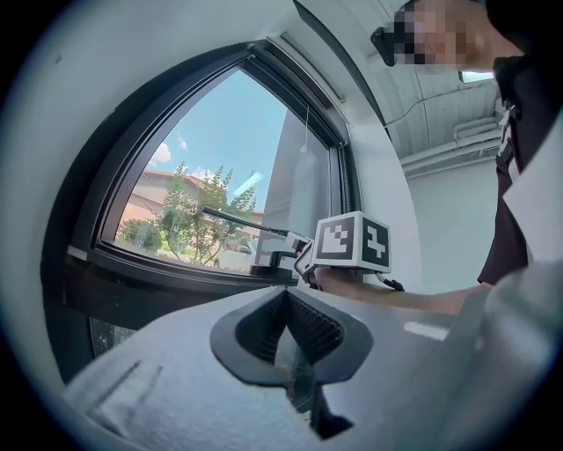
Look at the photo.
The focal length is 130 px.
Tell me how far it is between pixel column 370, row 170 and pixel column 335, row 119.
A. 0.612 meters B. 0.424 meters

A

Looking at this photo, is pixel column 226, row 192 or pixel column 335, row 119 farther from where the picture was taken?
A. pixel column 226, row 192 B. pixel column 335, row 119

B

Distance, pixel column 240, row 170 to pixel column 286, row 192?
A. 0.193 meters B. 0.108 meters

A

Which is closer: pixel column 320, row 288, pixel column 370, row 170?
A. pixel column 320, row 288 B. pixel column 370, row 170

A

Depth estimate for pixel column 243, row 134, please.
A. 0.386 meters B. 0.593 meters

A

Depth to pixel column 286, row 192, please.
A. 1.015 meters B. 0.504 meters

B

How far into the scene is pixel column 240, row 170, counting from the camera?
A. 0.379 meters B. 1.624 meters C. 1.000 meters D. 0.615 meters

A

